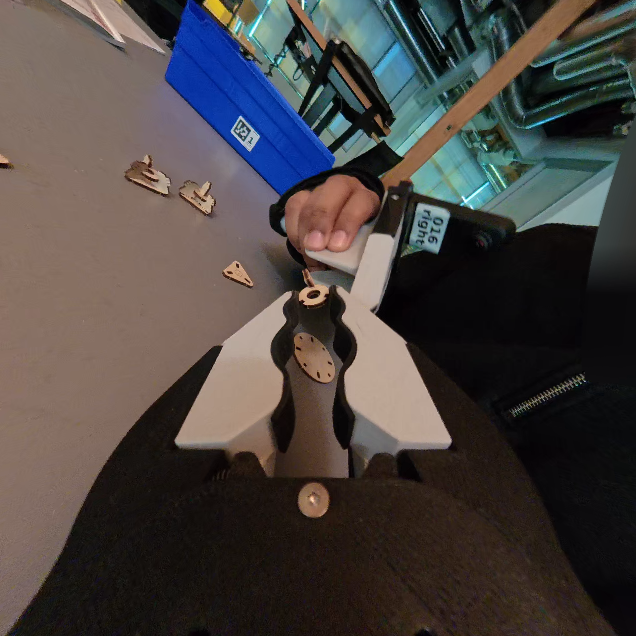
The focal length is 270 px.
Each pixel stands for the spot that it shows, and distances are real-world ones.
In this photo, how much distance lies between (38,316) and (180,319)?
0.062 metres

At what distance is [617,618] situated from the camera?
0.132 meters

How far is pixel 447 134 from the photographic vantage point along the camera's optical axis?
2395 mm

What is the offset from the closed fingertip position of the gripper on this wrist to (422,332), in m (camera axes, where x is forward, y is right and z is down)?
(0.176, 0.129, 0.033)

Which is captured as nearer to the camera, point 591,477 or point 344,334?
point 344,334

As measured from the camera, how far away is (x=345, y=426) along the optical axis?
0.642 feet

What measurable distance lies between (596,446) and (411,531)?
0.704ft

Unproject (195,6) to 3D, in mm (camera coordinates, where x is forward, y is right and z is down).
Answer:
(376, -172, -438)

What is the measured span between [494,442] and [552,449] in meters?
0.184

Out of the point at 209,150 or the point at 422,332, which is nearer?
the point at 422,332

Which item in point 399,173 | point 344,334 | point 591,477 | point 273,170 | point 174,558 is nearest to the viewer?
point 174,558

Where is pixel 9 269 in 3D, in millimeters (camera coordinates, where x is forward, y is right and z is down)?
(118, -136, -22)

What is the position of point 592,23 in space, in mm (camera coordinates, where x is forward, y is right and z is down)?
(1831, 1885, -2024)

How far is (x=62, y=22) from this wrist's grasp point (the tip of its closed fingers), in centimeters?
42.3

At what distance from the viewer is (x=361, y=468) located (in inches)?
8.09

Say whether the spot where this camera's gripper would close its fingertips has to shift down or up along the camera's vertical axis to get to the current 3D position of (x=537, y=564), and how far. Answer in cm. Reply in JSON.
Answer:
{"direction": "down", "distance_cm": 5.6}

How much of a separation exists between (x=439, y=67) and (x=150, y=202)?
20.538ft

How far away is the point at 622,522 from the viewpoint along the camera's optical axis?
0.488 ft

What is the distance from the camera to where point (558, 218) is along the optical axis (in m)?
2.445

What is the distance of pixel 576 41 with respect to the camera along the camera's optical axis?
1955 mm

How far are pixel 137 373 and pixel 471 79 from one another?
4.864 meters

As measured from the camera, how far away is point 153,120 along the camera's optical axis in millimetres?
301

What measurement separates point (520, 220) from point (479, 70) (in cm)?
191.1

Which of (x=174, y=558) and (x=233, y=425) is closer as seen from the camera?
(x=174, y=558)

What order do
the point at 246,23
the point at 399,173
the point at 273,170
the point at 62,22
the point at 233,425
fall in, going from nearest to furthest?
the point at 233,425
the point at 62,22
the point at 273,170
the point at 399,173
the point at 246,23

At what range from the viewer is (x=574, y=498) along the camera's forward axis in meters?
0.165

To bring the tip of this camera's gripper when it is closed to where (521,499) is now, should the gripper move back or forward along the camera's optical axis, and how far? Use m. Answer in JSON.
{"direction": "back", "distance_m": 0.099}
